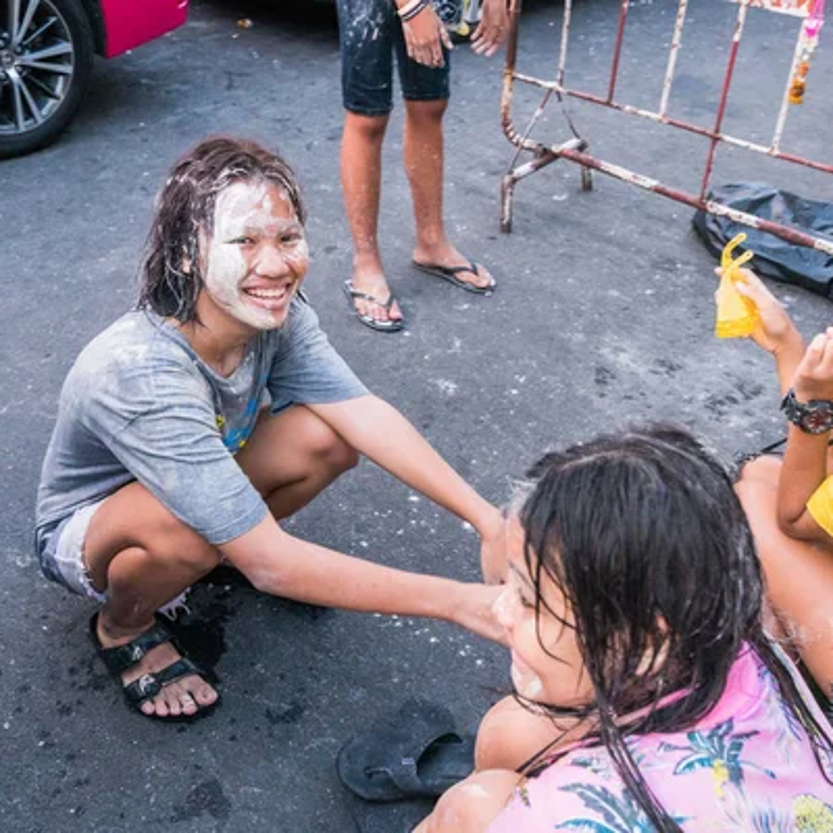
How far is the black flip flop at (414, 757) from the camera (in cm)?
197.1
